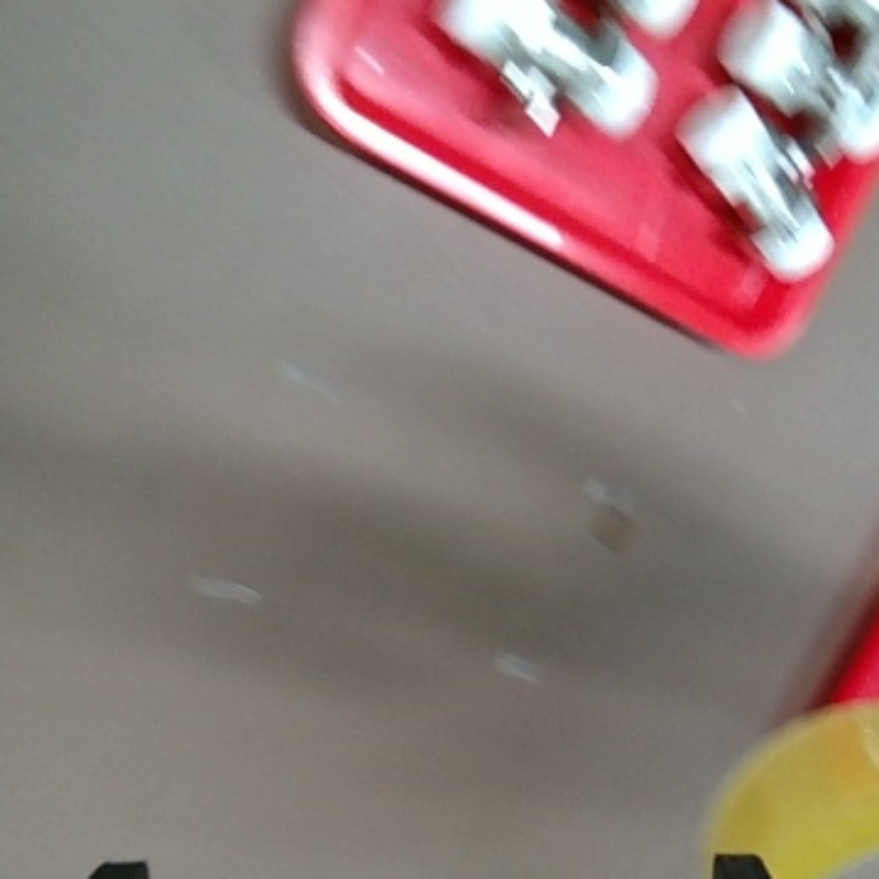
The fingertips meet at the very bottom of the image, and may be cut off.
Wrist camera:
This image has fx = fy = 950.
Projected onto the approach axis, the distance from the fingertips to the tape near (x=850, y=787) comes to 5.2 inches.
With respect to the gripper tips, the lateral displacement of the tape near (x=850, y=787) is 4.8 inches right.
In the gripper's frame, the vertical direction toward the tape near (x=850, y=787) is down.
